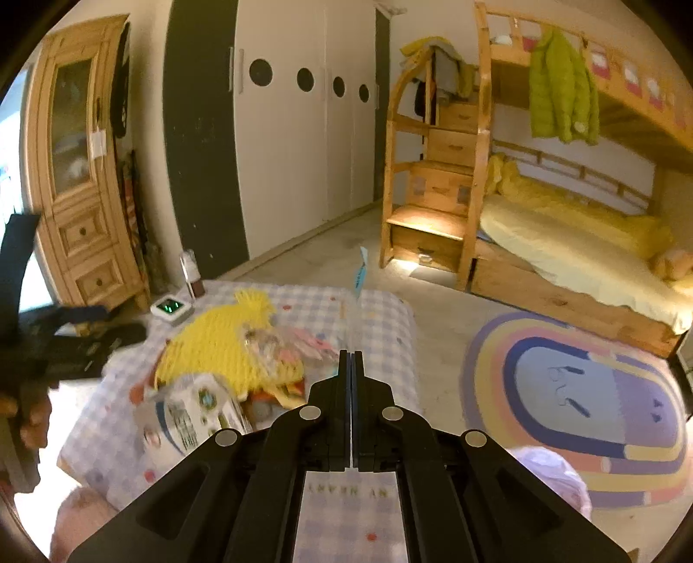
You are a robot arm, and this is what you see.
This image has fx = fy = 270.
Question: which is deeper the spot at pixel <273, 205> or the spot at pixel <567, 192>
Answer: The spot at pixel <567, 192>

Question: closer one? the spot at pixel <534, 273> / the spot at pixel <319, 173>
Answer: The spot at pixel <534, 273>

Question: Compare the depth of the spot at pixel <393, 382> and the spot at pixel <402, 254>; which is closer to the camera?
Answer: The spot at pixel <393, 382>

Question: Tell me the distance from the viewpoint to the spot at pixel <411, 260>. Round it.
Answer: 1.5 meters

